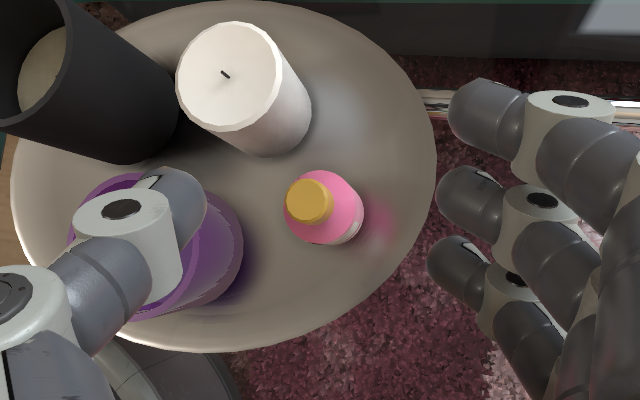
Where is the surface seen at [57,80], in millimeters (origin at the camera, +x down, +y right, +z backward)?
(-60, -133, -227)

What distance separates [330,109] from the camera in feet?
1.022

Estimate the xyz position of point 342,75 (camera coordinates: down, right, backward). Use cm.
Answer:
(-8.7, 1.6, -31.2)

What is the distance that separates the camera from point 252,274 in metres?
0.310

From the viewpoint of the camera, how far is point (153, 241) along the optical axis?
0.123 meters

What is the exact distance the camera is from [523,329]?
13.4 centimetres

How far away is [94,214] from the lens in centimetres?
12.5

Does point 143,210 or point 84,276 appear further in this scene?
point 143,210

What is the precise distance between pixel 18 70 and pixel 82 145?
6.9 centimetres

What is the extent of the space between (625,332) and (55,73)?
1.046 ft

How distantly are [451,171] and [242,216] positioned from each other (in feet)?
0.623

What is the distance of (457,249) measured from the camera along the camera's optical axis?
16.5cm

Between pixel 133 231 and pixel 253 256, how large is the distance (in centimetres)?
19.5

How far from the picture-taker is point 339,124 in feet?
1.013

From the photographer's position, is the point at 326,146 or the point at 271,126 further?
the point at 326,146

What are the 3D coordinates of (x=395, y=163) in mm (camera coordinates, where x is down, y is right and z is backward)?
(-24, 50, -296)

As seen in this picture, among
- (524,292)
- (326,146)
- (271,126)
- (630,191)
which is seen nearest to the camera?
(630,191)

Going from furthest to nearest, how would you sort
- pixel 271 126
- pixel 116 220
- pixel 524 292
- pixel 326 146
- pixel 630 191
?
pixel 326 146 > pixel 271 126 > pixel 524 292 > pixel 116 220 > pixel 630 191

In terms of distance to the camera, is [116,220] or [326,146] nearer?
[116,220]

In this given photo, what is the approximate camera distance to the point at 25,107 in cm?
28.3

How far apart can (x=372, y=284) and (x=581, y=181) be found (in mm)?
193

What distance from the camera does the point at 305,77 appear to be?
1.043ft

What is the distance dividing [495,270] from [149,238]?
112 millimetres
